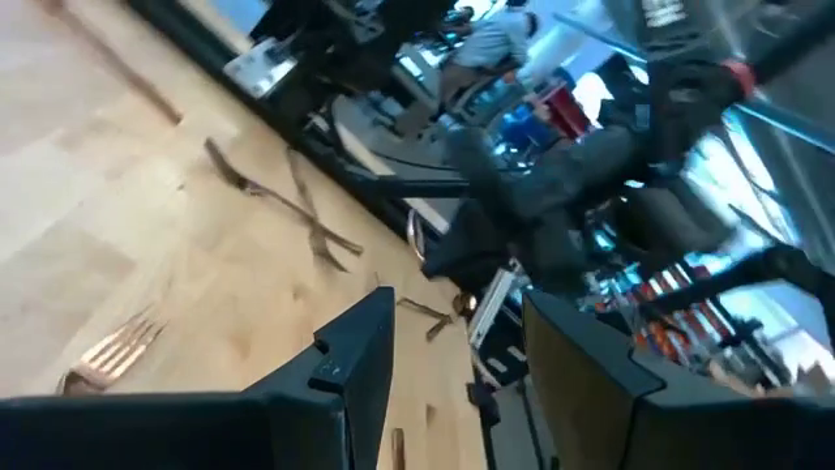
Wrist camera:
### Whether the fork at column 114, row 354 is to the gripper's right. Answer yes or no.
No

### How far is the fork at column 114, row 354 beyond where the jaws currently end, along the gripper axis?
Approx. 4.0 in

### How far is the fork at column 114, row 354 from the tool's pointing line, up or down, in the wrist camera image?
Down by 3.4 in

